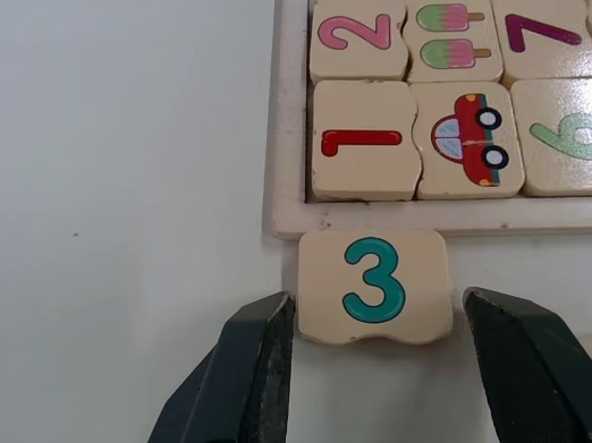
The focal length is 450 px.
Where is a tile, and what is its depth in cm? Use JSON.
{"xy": [370, 283], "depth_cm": 10.3}
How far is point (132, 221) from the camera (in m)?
0.114
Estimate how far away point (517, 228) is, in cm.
10.9
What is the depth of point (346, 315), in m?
0.101
